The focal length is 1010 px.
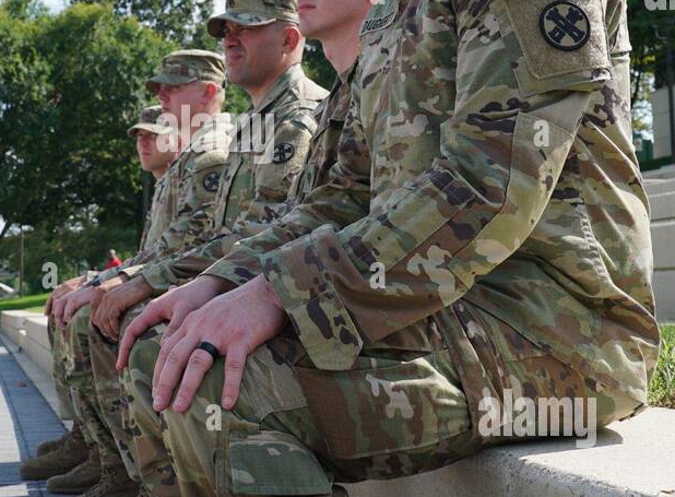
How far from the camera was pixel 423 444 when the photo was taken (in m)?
2.19

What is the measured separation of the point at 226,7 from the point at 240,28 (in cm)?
22

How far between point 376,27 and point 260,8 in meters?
2.87

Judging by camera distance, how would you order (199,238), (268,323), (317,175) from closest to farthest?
(268,323) → (317,175) → (199,238)

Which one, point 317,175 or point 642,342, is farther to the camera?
point 317,175

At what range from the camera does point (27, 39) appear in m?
42.7

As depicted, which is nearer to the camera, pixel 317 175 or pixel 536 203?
pixel 536 203

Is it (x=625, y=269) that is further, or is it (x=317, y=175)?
(x=317, y=175)

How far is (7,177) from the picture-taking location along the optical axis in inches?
1639

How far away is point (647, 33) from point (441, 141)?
4185 centimetres

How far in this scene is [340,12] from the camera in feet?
14.7

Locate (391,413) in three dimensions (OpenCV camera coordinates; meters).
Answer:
(0.11, 0.34, 2.13)

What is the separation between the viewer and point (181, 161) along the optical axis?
19.1ft

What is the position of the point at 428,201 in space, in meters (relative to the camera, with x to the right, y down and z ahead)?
(0.18, -0.10, 2.09)

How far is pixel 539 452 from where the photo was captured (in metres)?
2.29

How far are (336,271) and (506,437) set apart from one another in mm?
595

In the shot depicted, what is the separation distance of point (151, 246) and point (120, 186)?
3873cm

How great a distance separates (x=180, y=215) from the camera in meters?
5.55

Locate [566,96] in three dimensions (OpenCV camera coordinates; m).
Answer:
(0.47, -0.32, 2.16)

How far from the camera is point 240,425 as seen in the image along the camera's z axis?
2050 mm

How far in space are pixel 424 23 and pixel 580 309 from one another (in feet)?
2.50

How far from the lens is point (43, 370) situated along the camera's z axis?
1290 cm

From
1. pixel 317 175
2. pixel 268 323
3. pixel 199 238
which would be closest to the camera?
pixel 268 323
